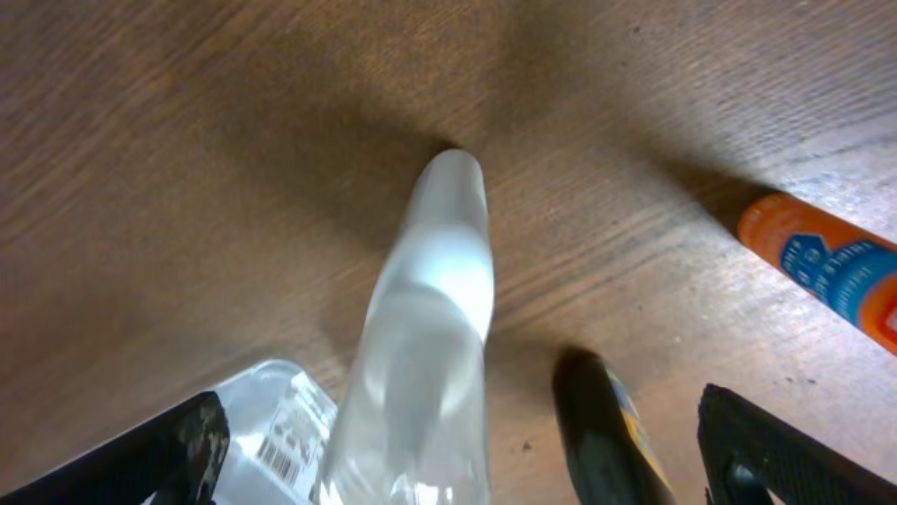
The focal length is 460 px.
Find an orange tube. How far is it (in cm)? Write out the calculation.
Location: (838, 260)
Edges: (812, 294), (859, 229)
Size in pixels = √((859 − 812)² + (294 − 229)²) = 80 px
Physical size ≈ 2.6 cm
Distance from the camera = focal length × physical size ÷ size in pixels = 460 × 2.6 ÷ 80 = 14.9 cm
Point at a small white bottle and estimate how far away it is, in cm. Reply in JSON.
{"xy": [407, 456], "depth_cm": 8.4}
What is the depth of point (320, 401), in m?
0.234
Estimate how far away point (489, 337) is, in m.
0.231
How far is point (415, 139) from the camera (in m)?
0.192
